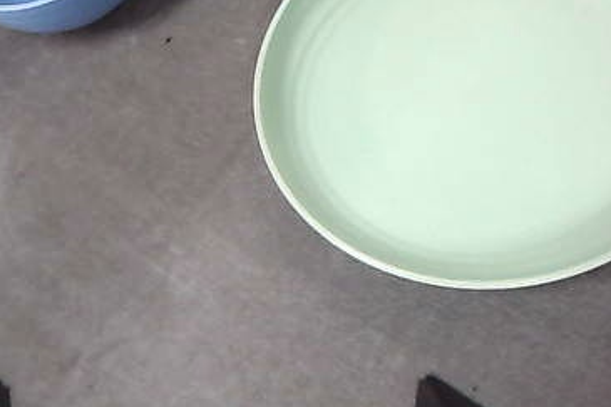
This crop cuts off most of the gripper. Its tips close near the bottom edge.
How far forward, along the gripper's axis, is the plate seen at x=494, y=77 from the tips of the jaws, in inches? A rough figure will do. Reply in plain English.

Close to 10 inches.

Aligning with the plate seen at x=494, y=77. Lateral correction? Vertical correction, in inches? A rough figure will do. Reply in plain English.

Shift it 5 inches right and 0 inches up.

